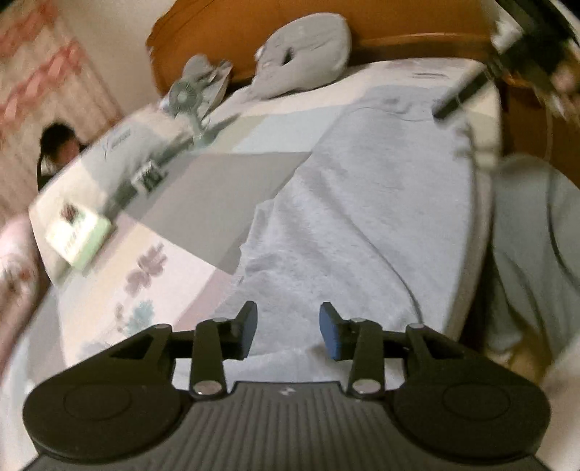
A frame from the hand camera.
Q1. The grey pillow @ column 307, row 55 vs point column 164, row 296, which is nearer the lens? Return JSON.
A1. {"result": "point column 164, row 296"}

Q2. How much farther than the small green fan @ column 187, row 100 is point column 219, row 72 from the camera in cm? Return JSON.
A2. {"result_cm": 35.4}

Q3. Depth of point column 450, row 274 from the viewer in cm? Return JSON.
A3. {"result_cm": 20.7}

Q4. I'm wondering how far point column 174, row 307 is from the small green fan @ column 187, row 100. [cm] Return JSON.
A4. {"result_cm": 57.7}

